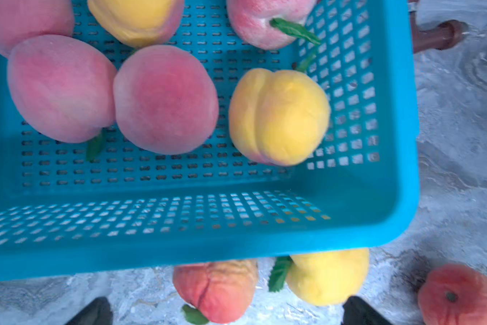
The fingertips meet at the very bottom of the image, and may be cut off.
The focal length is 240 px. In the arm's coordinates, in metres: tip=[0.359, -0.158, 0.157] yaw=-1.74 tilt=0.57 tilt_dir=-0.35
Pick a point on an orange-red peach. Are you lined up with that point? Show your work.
Orange-red peach: at (60, 72)
Spot straight below the gripper: (216, 258)
Gap right in the image ≈ -0.105 m
Gap up in the image ≈ 0.119 m
Image right, in the arm's axes = (cos(yaw), sin(yaw)) = (cos(-1.74), sin(-1.74)) = (-0.168, -0.986)
Image up, in the arm's axes = (-sin(yaw), cos(yaw)) = (0.986, -0.168)
Move = gap right * image right + gap up * image up = -0.105 * (-0.168, -0.986) + 0.119 * (0.986, -0.168) = (0.135, 0.084) m
Goal = tip + move = (0.359, -0.158) + (0.135, 0.084) = (0.494, -0.074) m
Distance to move = sqrt(0.135^2 + 0.084^2) = 0.159 m
Lined up (within 0.02 m)? 0.159 >= 0.02, so no
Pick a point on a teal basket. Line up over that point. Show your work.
Teal basket: at (2, 206)
Spot straight below the gripper: (216, 258)
Gap right in the image ≈ -0.181 m
Gap up in the image ≈ 0.035 m
Image right, in the arm's axes = (cos(yaw), sin(yaw)) = (cos(-1.74), sin(-1.74)) = (-0.168, -0.986)
Image up, in the arm's axes = (-sin(yaw), cos(yaw)) = (0.986, -0.168)
Move = gap right * image right + gap up * image up = -0.181 * (-0.168, -0.986) + 0.035 * (0.986, -0.168) = (0.065, 0.173) m
Goal = tip + move = (0.359, -0.158) + (0.065, 0.173) = (0.424, 0.015) m
Distance to move = sqrt(0.065^2 + 0.173^2) = 0.185 m
Lined up already (within 0.02 m)? 0.185 >= 0.02, so no
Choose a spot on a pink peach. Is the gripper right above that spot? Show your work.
Pink peach: at (14, 3)
Spot straight below the gripper: (216, 258)
Gap right in the image ≈ -0.144 m
Gap up in the image ≈ 0.170 m
Image right, in the arm's axes = (cos(yaw), sin(yaw)) = (cos(-1.74), sin(-1.74)) = (-0.168, -0.986)
Image up, in the arm's axes = (-sin(yaw), cos(yaw)) = (0.986, -0.168)
Move = gap right * image right + gap up * image up = -0.144 * (-0.168, -0.986) + 0.170 * (0.986, -0.168) = (0.192, 0.113) m
Goal = tip + move = (0.359, -0.158) + (0.192, 0.113) = (0.551, -0.045) m
Distance to move = sqrt(0.192^2 + 0.113^2) = 0.223 m
Lined up (within 0.02 m)? 0.223 >= 0.02, so no
